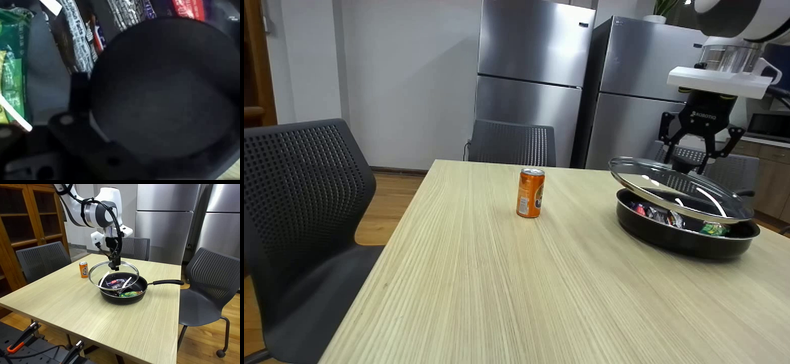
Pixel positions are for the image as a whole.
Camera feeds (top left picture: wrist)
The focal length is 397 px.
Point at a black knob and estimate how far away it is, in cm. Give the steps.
Position in the image: (167, 87)
Endpoints: (168, 18), (168, 159)
Apparent size = 159 − 18 = 141 px
Real size ≈ 5.2 cm
Depth = focal length × real size ÷ apparent size = 397 × 5.2 ÷ 141 = 14.6 cm
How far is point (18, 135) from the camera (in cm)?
11.4
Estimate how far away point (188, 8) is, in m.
0.280
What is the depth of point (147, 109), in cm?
14.6
